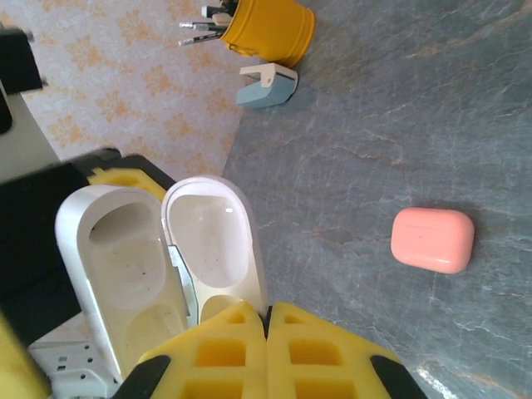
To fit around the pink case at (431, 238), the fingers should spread 5.7 centimeters.
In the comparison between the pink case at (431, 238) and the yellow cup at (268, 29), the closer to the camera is the pink case.
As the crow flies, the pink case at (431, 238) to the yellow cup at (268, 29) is 35.0 centimeters.
